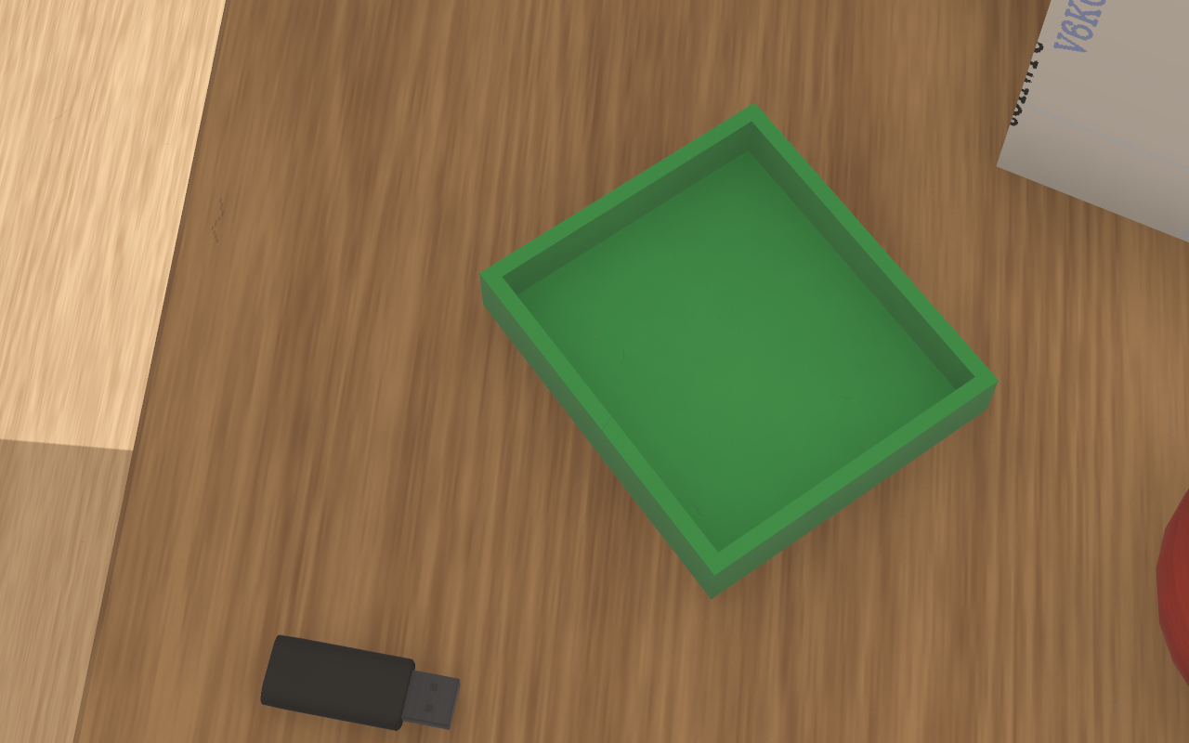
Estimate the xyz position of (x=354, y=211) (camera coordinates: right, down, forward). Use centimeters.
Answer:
(-6.6, -4.4, 56.9)

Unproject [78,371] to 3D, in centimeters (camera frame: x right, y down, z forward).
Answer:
(-32.5, 0.0, 130.5)

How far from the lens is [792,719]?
1.666 ft

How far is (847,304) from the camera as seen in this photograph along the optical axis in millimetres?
553

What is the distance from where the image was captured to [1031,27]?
0.59 meters

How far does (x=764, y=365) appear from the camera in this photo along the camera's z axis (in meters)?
0.55

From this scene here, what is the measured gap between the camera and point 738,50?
59.1cm

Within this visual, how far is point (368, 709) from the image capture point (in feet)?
1.64

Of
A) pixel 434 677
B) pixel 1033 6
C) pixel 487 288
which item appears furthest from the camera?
pixel 1033 6

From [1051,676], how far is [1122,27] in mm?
160

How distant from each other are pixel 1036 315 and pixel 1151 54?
82mm

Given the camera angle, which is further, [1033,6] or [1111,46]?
[1033,6]

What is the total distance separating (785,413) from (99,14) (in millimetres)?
997

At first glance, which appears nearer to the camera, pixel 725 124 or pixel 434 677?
pixel 434 677

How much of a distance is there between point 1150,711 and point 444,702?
0.17m

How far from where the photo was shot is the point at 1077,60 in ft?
1.70

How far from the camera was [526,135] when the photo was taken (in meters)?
0.58
